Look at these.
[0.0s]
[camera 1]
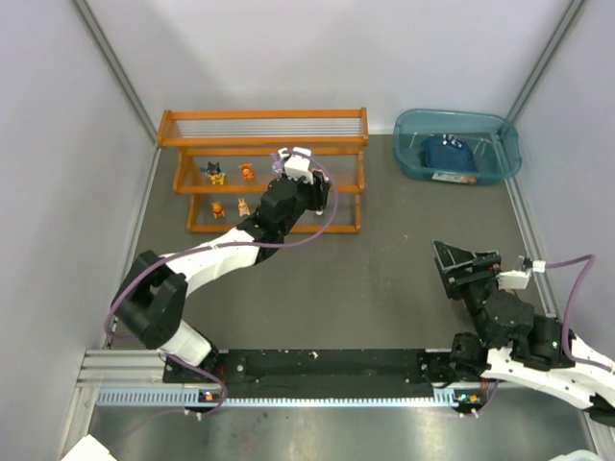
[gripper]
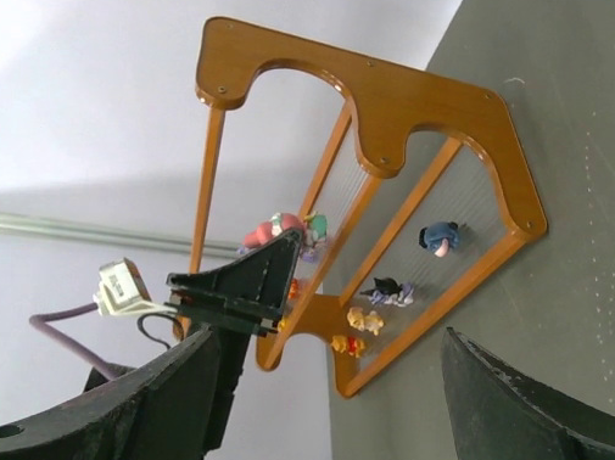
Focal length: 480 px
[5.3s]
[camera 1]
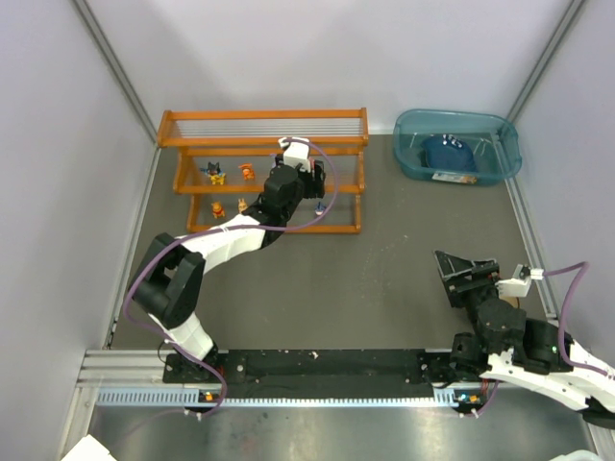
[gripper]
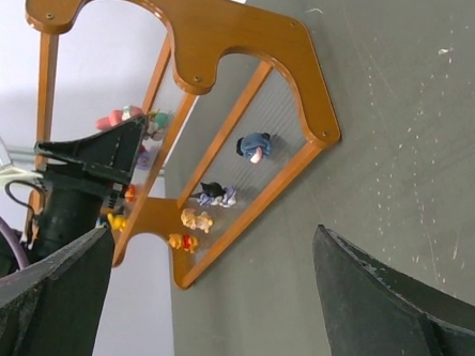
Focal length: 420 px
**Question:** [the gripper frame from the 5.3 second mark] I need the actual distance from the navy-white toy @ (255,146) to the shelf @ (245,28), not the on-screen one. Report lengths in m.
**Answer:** Looks like 0.14 metres.

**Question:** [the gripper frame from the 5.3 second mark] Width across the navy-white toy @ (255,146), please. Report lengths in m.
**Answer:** roughly 0.05 metres

